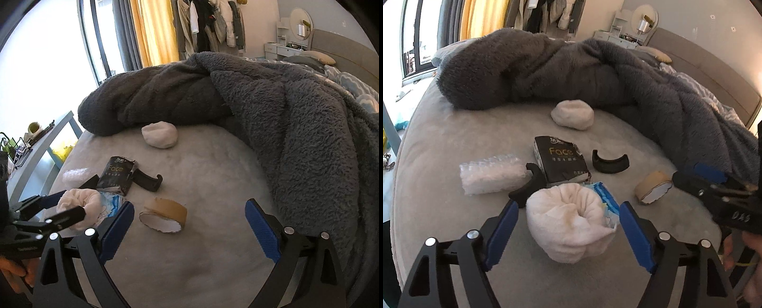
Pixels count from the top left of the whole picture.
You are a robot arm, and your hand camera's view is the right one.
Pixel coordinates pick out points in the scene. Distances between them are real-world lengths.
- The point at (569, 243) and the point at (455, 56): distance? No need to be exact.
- ~27 centimeters
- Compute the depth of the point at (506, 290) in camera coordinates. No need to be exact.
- ~8 centimeters
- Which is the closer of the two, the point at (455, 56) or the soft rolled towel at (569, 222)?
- the soft rolled towel at (569, 222)
